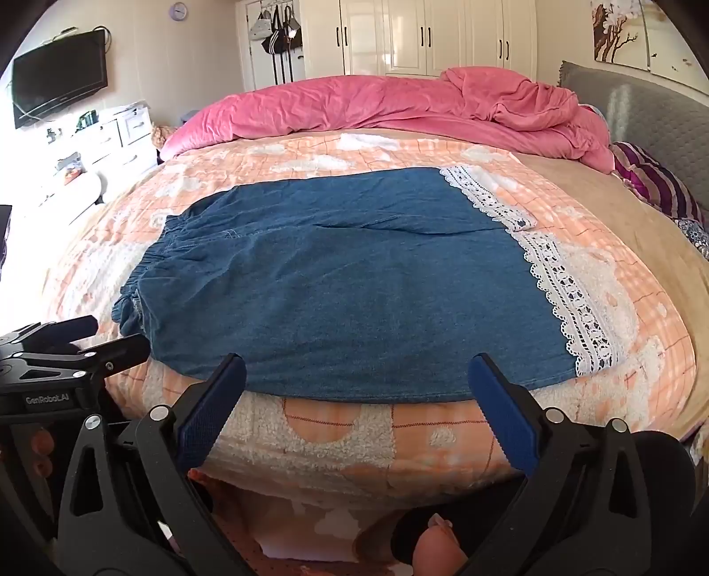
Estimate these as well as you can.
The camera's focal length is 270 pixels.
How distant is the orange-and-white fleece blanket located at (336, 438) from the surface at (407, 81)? It's about 105.5 cm.
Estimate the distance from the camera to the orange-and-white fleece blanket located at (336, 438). The orange-and-white fleece blanket located at (336, 438) sits about 16.3 cm away.
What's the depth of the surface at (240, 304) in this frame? That's 22.3 cm.
